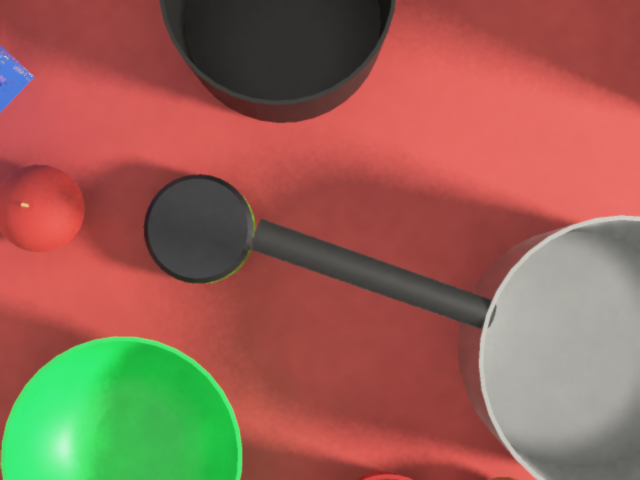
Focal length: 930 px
What's the distance to the surface at 341,272 from the camera position? I need it in centimeters. Answer: about 62 centimeters
How far away does the surface at 563,284 sit from the point where this was shot? I need it in centimeters. Answer: about 75 centimeters
I want to know how far the can @ 199,229 is from the camera. I need it in centimeters. Answer: about 72 centimeters
i need the depth for the surface at 633,435
I need it in centimeters. Answer: about 74 centimeters
I want to know how far the surface at 598,341 is from the camera. I need it in centimeters. Answer: about 74 centimeters
